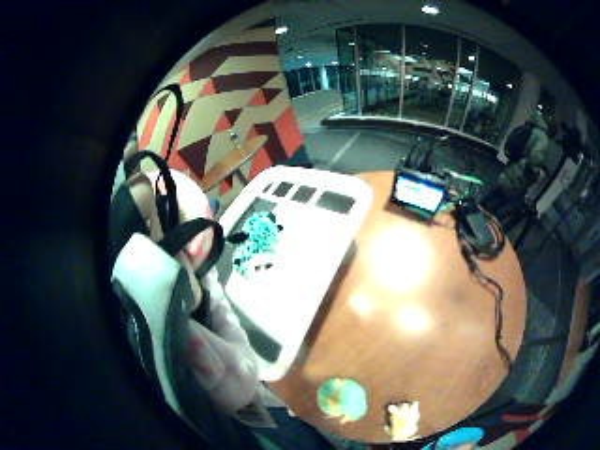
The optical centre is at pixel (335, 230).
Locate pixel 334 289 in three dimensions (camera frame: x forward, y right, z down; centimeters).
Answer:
(28.4, -0.2, 12.5)

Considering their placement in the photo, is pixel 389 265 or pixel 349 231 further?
pixel 389 265

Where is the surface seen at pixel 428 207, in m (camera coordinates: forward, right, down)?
(0.289, 0.215, -0.053)

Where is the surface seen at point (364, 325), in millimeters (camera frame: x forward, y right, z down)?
(238, 56, 184)

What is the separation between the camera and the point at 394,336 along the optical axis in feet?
0.705

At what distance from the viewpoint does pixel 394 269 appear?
0.277 m

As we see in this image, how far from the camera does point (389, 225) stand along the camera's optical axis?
32.5 centimetres

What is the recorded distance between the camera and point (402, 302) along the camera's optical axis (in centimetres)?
24.3

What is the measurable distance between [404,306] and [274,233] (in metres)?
0.290

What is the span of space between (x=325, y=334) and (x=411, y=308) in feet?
0.586

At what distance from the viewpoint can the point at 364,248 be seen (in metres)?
0.314

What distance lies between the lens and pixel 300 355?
0.227m

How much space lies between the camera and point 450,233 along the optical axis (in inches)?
11.06

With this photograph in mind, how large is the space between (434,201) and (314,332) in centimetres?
37.8

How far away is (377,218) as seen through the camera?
341 mm

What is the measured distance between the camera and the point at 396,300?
0.811ft

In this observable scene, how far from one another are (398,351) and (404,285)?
0.134 metres

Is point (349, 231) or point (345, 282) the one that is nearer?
point (349, 231)

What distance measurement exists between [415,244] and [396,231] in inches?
2.07

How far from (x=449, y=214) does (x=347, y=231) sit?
0.296 m
